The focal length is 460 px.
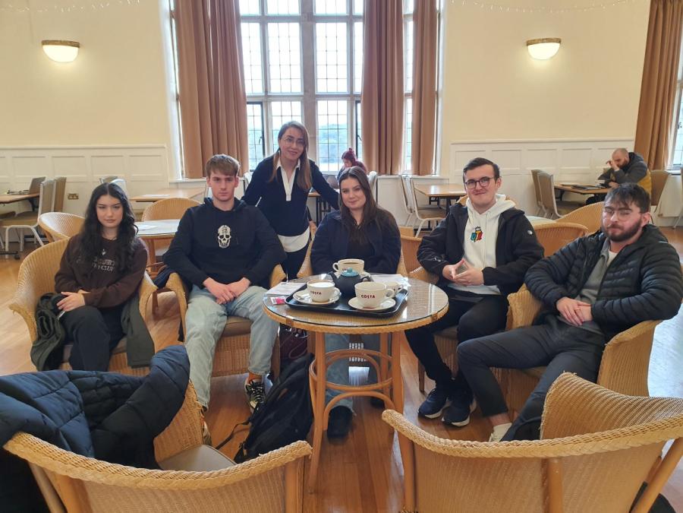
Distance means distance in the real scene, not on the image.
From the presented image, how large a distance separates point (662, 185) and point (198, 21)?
6167mm

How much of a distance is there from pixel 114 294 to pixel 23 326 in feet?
5.72

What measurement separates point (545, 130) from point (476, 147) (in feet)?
3.05

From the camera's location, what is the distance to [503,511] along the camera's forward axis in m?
0.83

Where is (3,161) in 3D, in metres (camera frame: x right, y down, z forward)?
(-4.25, -1.19, 5.82)

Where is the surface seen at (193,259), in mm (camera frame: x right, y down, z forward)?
(-731, 15, 2289)

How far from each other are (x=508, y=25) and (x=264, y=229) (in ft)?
16.4

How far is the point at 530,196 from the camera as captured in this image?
623 centimetres

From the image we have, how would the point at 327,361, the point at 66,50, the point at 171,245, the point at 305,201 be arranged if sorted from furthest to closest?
the point at 66,50
the point at 305,201
the point at 171,245
the point at 327,361

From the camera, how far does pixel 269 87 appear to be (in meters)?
6.40

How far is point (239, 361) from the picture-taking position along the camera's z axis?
85.3 inches

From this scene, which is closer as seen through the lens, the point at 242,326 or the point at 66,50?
the point at 242,326

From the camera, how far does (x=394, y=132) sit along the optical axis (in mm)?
6094

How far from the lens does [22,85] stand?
5645 millimetres

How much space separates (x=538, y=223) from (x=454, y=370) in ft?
4.29

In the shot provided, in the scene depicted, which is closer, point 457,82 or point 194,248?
point 194,248

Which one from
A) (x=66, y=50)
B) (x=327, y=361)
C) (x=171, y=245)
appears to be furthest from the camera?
(x=66, y=50)

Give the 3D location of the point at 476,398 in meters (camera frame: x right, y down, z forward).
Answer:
(0.53, 0.55, 1.79)

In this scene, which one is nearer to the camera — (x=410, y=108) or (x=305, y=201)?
(x=305, y=201)

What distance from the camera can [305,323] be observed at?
1459mm

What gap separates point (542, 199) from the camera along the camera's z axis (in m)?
5.64

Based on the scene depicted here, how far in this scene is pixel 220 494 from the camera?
2.58ft

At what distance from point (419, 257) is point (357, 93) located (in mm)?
4767
